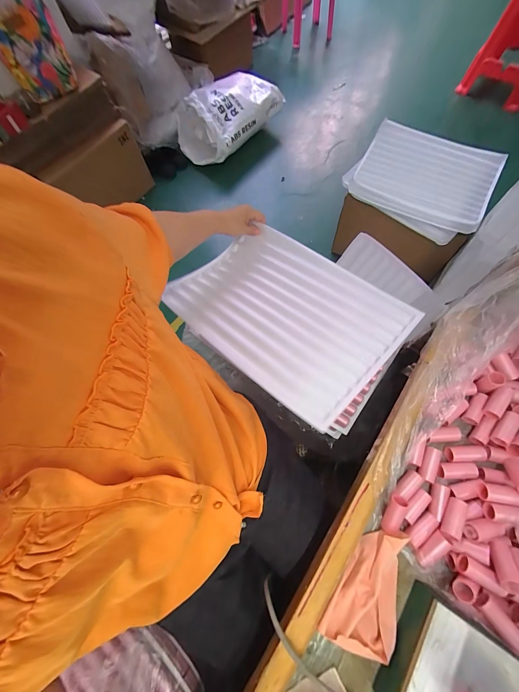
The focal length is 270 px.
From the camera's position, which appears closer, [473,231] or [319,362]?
[319,362]

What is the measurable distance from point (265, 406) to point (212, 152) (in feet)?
5.011

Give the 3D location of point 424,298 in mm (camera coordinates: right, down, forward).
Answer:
(461, -133, 755)

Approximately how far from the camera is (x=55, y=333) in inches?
7.01

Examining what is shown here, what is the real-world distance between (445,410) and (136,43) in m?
1.996

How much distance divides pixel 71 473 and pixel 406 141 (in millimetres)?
1394

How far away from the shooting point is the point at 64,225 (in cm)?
18.6

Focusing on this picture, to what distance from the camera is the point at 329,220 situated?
1468 millimetres

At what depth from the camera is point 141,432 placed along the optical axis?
0.217 meters

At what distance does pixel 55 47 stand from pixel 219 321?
132.3 centimetres

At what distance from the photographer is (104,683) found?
50.4 centimetres

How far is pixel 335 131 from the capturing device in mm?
1762

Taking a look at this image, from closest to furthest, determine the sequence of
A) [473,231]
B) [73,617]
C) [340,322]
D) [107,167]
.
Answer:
[73,617] < [340,322] < [473,231] < [107,167]

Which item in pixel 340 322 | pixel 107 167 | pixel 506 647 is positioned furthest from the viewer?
pixel 107 167

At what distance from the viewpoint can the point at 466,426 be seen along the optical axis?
411mm

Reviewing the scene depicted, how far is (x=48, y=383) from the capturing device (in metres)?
0.173

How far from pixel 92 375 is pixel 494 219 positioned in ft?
3.680

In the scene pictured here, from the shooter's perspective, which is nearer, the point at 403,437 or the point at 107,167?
the point at 403,437

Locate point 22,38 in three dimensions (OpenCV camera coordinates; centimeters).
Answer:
(-80.8, -105.0, 92.1)

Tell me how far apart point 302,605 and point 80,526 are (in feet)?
0.945

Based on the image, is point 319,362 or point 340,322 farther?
point 340,322

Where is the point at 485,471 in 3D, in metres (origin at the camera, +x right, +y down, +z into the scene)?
(0.307, 0.171, 0.367)

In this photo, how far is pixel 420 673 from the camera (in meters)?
0.275
